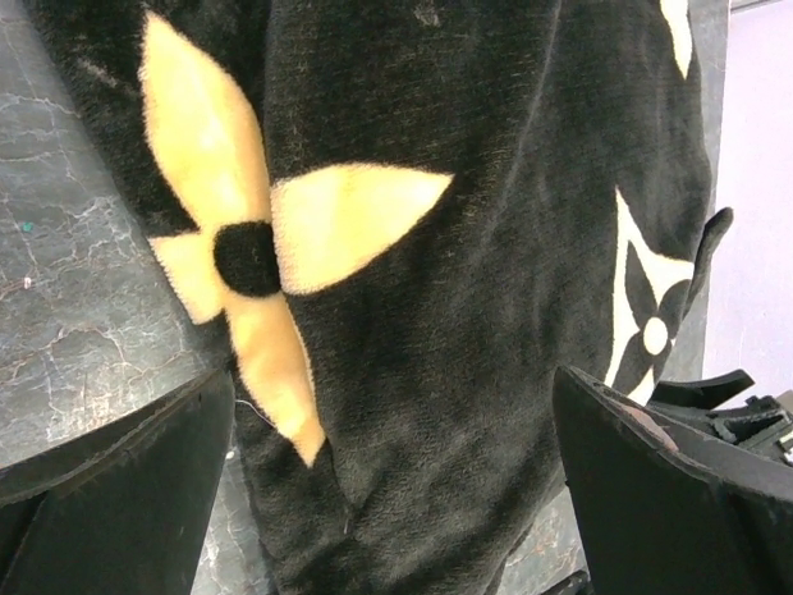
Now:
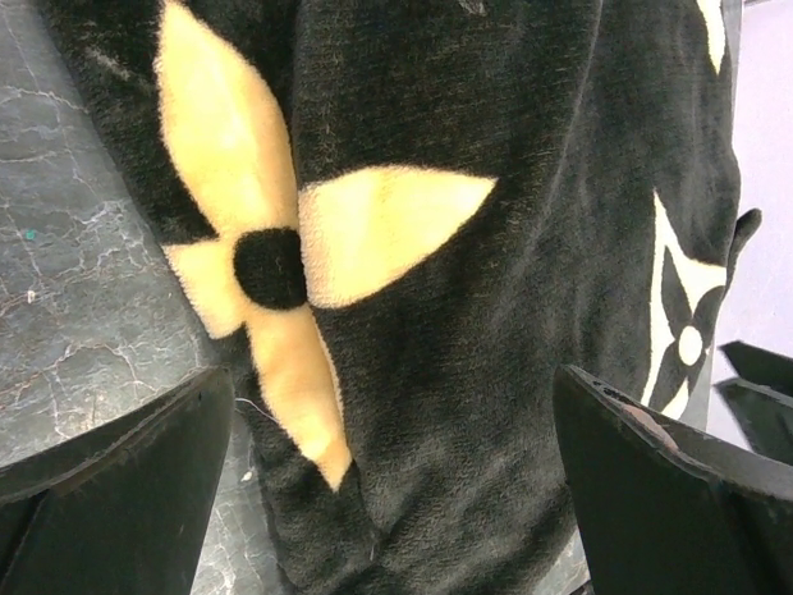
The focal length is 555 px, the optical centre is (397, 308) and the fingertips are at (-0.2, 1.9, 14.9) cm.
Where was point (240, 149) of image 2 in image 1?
[218, 149]
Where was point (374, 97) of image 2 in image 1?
[337, 101]
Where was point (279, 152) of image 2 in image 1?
[254, 153]
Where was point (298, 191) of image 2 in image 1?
[270, 187]
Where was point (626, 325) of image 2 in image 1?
[586, 314]
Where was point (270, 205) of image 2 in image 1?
[246, 200]
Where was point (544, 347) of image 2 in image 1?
[502, 331]
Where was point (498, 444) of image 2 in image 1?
[458, 421]
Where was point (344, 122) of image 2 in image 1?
[310, 123]
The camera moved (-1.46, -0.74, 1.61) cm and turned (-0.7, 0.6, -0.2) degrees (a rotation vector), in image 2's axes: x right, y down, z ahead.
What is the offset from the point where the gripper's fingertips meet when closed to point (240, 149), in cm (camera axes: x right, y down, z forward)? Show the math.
Match in image 1: (218, 149)
Lens distortion: small
With the camera's turn undone = (218, 149) rotated by (0.7, -0.6, 0.2) degrees = (211, 140)
Parallax in x = 211 − 240 = -29 px
Pixels from centre = 211 − 397 = -186 px
Depth = (focal length × move right − pixels from centre × move ahead) / parallax = (555 × (-1.46) − (-186) × 1.61) / (-29) = (-810.3 − (-299.46)) / (-29) = -510.84 / (-29) = 17.6 cm
Right of the camera = (x − centre x) × depth / focal length = (240 − 397) × 17.6 / 555 = -5.0 cm
Down from the camera = (y − centre y) × depth / focal length = (149 − 308) × 17.6 / 555 = -5.0 cm
From the fingertips = (right, down, depth) − fingertips = (-5.0, -5.0, 17.6) − (-0.2, 1.9, 14.9) = (-4.8, -6.9, 2.7) cm
Between the fingers? no
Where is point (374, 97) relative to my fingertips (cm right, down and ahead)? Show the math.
Match in image 1: (337, 101)
Lens distortion: small
With the camera's turn undone = (337, 101) rotated by (0.7, -0.6, 0.2) degrees = (332, 93)
Parallax in x = 332 − 374 = -42 px
Pixels from centre = 332 − 397 = -65 px
Depth = (focal length × move right − pixels from centre × move ahead) / parallax = (555 × (-1.46) − (-65) × 1.61) / (-42) = (-810.3 − (-104.65)) / (-42) = -705.65 / (-42) = 16.8 cm
Right of the camera = (x − centre x) × depth / focal length = (374 − 397) × 16.8 / 555 = -0.7 cm
Down from the camera = (y − centre y) × depth / focal length = (97 − 308) × 16.8 / 555 = -6.4 cm
From the fingertips = (right, down, depth) − fingertips = (-0.7, -6.4, 16.8) − (-0.2, 1.9, 14.9) = (-0.5, -8.3, 1.9) cm
Between the fingers? no
